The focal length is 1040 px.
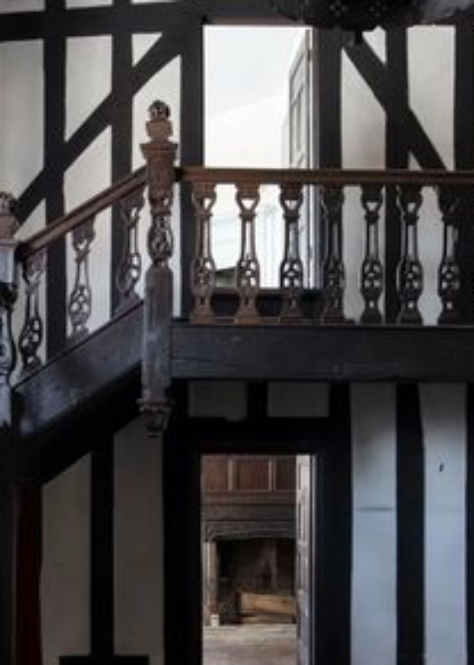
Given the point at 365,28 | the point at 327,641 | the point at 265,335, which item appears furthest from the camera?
the point at 327,641

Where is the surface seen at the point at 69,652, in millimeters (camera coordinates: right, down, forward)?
(-1111, 2129, 6746)

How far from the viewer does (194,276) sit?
5543 millimetres

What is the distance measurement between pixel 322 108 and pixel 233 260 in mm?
4510

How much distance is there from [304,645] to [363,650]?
27.9 inches

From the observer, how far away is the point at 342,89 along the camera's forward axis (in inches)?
293

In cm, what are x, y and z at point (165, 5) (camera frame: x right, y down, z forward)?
(-52, -229, 743)

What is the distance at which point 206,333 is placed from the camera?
17.9 feet

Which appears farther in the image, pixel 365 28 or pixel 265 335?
pixel 265 335

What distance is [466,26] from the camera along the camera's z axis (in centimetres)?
758

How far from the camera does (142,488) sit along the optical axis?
6.94m

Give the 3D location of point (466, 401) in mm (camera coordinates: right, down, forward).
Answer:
(1543, 480, 7241)

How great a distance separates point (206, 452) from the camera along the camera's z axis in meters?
7.05

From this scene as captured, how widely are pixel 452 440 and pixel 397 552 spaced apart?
844 mm

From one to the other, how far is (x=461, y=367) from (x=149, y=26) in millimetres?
3421

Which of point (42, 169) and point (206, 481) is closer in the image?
point (42, 169)

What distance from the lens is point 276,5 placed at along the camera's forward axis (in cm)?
291

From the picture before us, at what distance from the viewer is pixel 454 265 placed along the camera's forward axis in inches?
232

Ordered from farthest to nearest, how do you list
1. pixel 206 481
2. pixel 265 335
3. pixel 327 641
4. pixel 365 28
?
pixel 206 481, pixel 327 641, pixel 265 335, pixel 365 28

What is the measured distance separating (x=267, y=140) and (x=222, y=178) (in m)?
6.05

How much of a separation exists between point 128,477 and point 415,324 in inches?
91.3

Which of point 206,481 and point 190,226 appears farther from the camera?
point 206,481

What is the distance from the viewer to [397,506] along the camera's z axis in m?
7.13
